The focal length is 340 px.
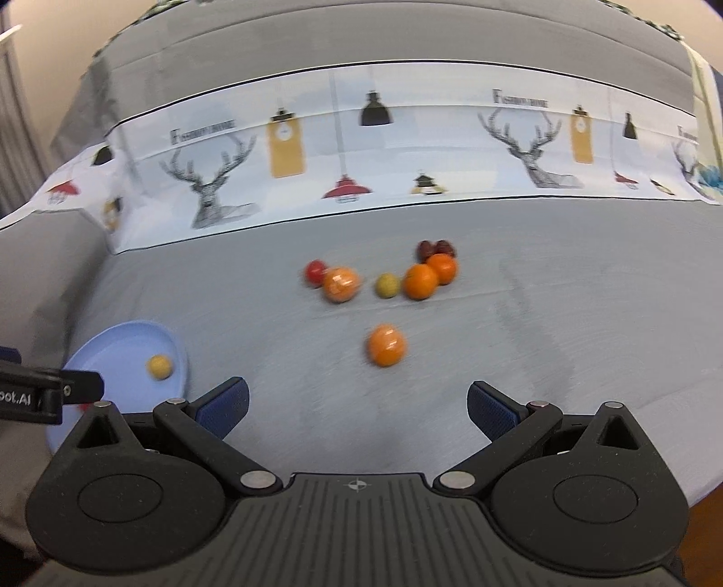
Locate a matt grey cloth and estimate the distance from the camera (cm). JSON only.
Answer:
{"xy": [520, 324], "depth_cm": 32.5}

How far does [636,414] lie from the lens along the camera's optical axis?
224mm

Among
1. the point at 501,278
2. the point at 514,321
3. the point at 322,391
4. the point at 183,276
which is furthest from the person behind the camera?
the point at 183,276

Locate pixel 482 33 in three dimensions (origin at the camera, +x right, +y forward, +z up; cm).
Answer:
(23.2, 45.6, 51.0)

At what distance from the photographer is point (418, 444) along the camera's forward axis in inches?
9.78

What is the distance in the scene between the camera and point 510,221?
46.0 centimetres

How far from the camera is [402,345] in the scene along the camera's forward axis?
0.304 metres

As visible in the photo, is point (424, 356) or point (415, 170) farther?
point (415, 170)

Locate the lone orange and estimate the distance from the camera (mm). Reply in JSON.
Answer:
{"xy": [385, 345], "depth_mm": 301}

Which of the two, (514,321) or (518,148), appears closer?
(514,321)

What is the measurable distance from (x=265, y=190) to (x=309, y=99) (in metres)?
0.186

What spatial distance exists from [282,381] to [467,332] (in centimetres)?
18.7

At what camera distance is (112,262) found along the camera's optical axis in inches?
18.84

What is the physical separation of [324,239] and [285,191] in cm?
16.5

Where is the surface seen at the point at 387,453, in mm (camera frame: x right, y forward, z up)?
(22, 246, -118)

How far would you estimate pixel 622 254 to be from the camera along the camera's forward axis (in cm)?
38.7

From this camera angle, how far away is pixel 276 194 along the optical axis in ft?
1.839

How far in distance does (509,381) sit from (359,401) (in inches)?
5.41

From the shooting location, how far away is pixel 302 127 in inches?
21.49
